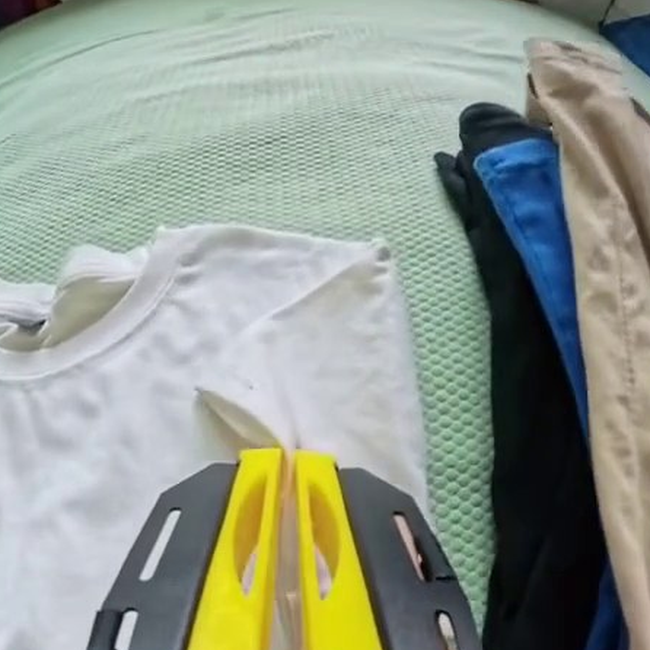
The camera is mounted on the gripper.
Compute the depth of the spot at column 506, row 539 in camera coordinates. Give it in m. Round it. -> 0.18 meters.
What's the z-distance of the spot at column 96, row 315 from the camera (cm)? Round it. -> 27 centimeters.
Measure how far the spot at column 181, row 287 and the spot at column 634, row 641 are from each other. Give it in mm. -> 314 millimeters.
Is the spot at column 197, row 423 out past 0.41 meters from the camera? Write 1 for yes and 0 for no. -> 0
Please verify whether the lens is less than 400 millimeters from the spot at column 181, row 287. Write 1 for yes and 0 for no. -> 1
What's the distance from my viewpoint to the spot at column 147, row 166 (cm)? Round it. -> 37 centimeters.
